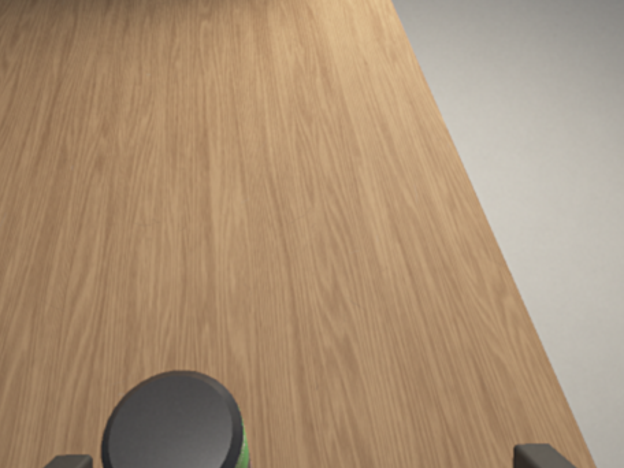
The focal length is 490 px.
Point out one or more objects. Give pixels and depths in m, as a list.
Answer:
- can (182, 456): 0.172 m

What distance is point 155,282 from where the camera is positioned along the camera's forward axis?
372mm

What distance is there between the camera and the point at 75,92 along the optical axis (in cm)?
50.6

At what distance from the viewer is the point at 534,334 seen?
0.36 metres

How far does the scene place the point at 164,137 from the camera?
0.47 metres

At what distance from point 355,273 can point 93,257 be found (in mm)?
207

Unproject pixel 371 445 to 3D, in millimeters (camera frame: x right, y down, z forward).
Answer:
(38, 135, 306)

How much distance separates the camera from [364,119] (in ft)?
1.65

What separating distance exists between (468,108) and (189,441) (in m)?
1.55

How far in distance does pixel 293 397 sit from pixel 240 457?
0.15 metres

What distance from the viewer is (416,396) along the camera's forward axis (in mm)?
328

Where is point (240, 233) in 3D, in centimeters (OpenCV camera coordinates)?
(-6.0, 0.0, 40.5)

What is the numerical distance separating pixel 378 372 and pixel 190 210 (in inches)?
8.13

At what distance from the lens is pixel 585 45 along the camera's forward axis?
71.41 inches

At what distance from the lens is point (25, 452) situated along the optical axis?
0.957 ft
